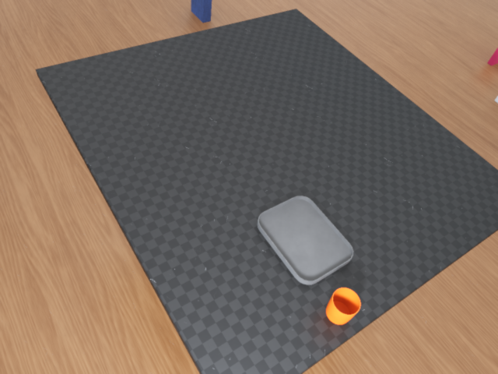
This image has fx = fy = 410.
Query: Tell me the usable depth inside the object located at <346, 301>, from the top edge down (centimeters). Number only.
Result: 6.1
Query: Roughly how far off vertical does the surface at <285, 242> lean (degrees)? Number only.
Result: 90
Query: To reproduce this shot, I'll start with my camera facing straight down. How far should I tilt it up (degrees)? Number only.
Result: 39
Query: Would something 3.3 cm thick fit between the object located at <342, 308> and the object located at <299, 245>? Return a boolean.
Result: true
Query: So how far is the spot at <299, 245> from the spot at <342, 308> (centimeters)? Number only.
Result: 18.2
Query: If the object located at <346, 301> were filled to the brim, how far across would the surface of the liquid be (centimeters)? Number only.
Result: 5.9
